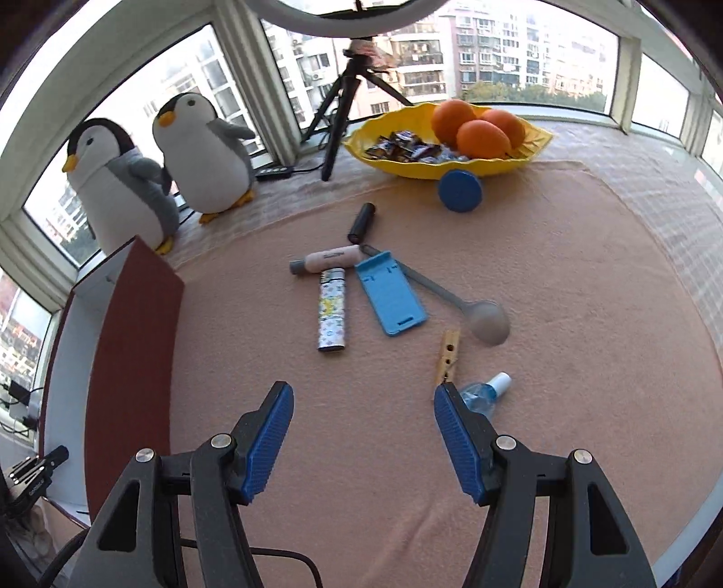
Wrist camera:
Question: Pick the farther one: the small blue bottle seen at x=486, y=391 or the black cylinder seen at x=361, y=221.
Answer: the black cylinder

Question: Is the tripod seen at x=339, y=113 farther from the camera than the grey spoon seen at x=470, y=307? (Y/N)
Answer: Y

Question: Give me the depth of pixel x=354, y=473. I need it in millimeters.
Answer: about 178 mm

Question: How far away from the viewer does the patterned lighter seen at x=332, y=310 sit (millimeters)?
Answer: about 240 mm

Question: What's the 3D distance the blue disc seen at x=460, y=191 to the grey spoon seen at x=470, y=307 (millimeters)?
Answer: about 134 mm

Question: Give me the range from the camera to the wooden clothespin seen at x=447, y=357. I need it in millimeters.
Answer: about 198 mm

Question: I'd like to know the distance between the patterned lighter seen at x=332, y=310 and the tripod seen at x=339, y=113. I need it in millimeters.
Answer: about 278 mm

